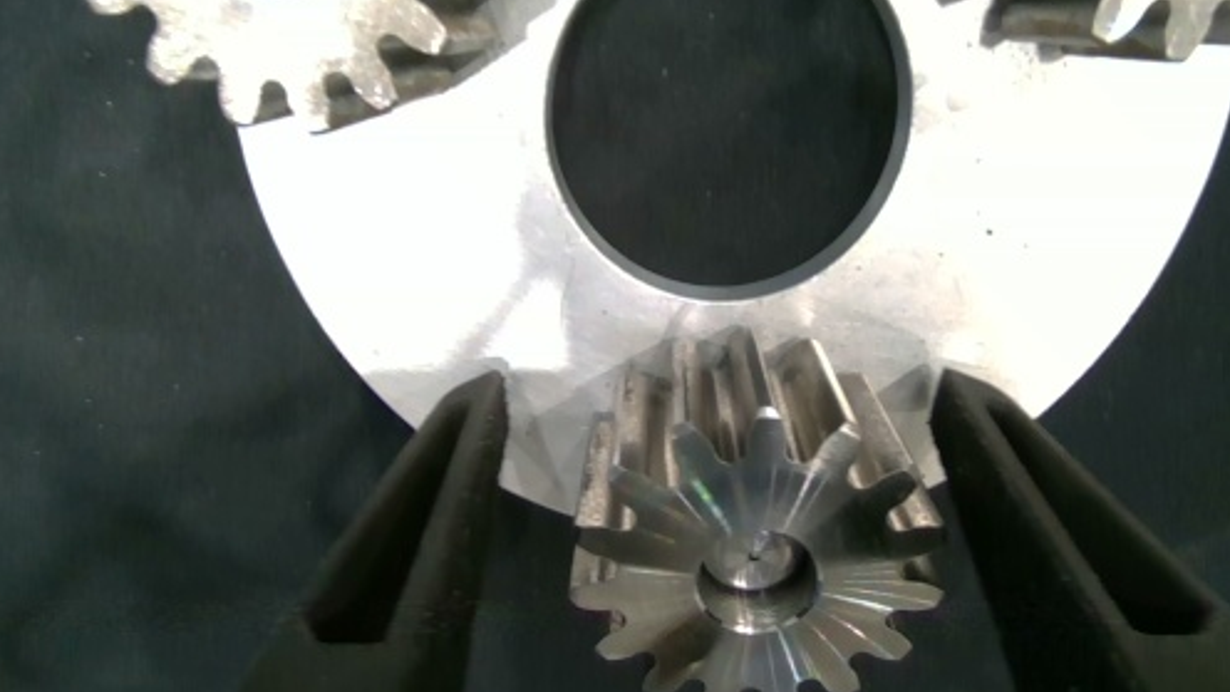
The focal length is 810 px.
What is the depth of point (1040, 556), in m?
0.090
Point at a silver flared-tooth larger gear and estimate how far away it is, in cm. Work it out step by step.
Pixel: (760, 519)
Opposite edges: (579, 522), (941, 522)
Size in the image = 941 - 579 = 362 px
Physical size ≈ 4.5 cm
Distance = focal length × physical size / size in the image = 810 × 4.5 / 362 = 10.1 cm
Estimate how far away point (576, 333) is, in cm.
12.7
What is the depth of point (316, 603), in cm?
8.3
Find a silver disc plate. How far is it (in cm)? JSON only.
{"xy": [995, 266], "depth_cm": 11.9}
